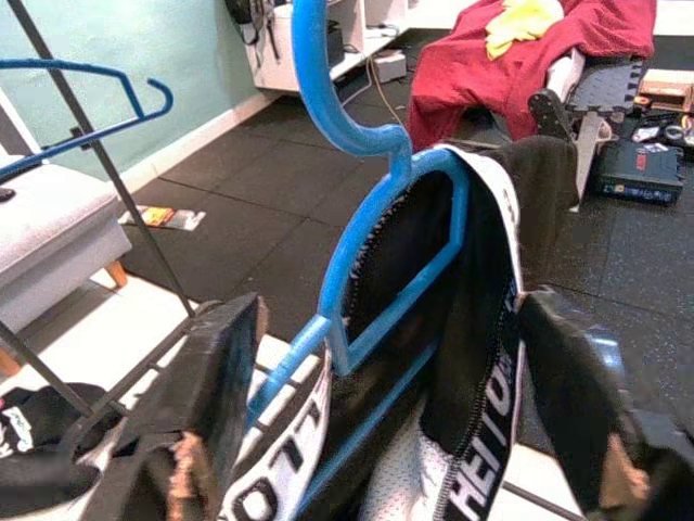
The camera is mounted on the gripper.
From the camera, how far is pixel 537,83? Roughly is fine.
About 1.04 m
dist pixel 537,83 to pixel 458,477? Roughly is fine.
About 1.07 m
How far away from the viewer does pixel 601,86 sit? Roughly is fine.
About 1.05 m
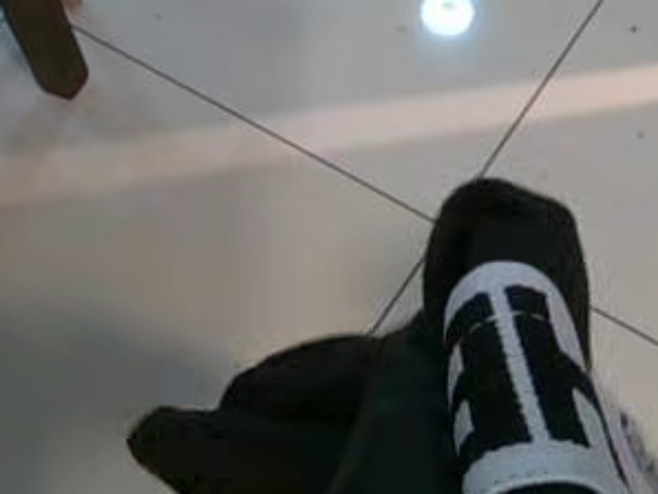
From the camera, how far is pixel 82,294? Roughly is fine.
About 0.87 m
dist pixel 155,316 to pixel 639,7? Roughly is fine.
About 0.66 m
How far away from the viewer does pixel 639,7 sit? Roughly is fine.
About 1.03 m
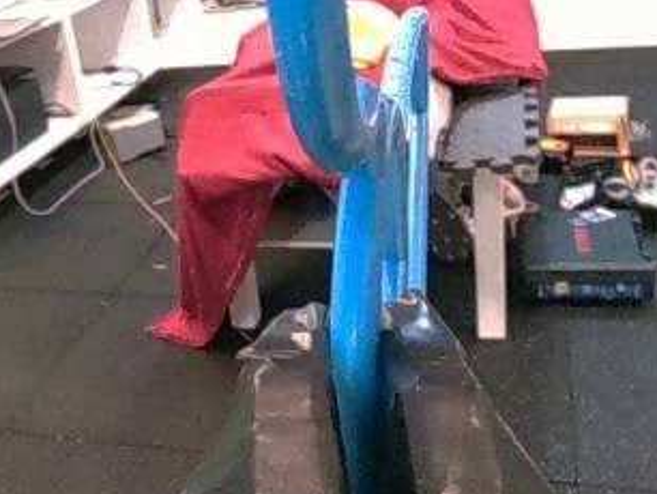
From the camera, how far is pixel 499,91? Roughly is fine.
About 1.36 m
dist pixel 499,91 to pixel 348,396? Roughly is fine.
About 1.32 m
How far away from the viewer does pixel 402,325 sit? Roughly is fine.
About 0.09 m
